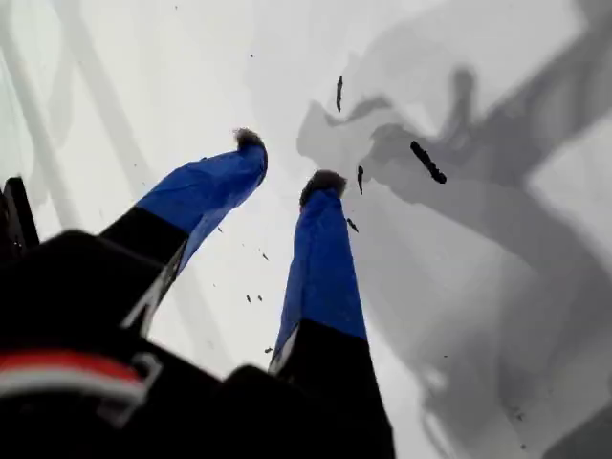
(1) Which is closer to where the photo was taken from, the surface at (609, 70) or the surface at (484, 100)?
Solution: the surface at (609, 70)
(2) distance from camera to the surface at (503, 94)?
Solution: 11.4cm
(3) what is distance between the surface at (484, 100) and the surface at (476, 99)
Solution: 0.2cm
